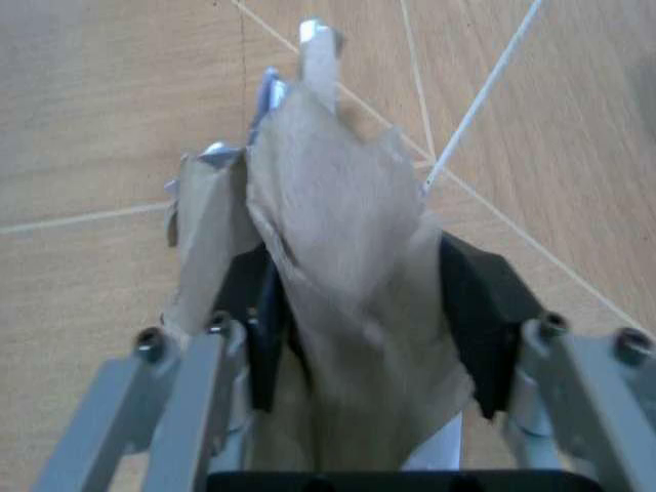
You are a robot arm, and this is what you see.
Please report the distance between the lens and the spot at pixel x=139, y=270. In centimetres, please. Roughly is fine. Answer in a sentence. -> Relative to the camera, the spot at pixel x=139, y=270 sits at a depth of 17 centimetres.
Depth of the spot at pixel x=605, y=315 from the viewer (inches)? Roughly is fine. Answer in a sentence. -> The distance from the camera to the spot at pixel x=605, y=315 is 6 inches.
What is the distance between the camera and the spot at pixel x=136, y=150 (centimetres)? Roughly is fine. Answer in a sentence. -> The distance between the lens and the spot at pixel x=136, y=150 is 19 centimetres.
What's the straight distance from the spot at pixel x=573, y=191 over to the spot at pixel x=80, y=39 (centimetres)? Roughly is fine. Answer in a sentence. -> As the crow flies, the spot at pixel x=573, y=191 to the spot at pixel x=80, y=39 is 30 centimetres.
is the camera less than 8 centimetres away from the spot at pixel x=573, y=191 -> No.
